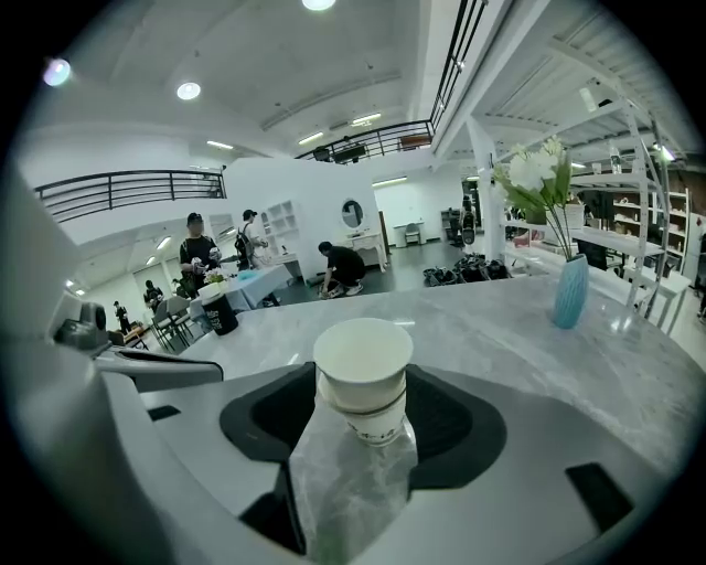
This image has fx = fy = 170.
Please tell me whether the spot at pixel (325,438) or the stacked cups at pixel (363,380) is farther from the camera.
spot at pixel (325,438)

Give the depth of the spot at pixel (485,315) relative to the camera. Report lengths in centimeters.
28

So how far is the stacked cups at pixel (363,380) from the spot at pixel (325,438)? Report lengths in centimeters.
14

